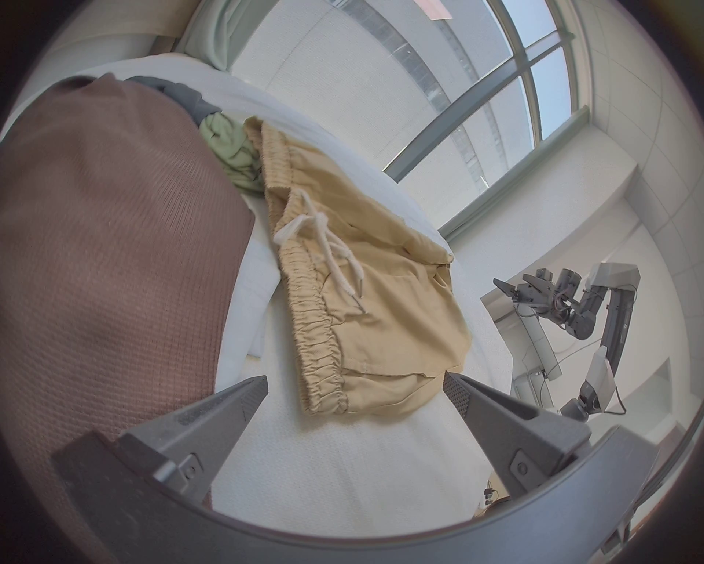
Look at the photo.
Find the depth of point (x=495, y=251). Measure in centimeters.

approx. 169.3 centimeters

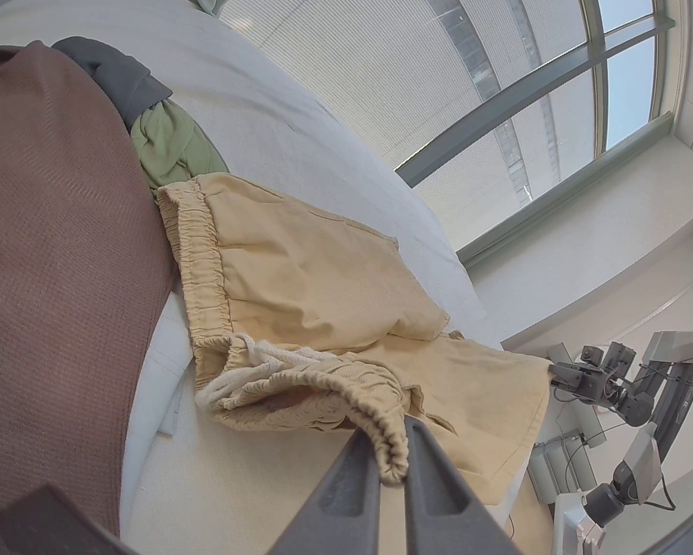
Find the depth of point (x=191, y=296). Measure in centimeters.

approx. 15.4 centimeters

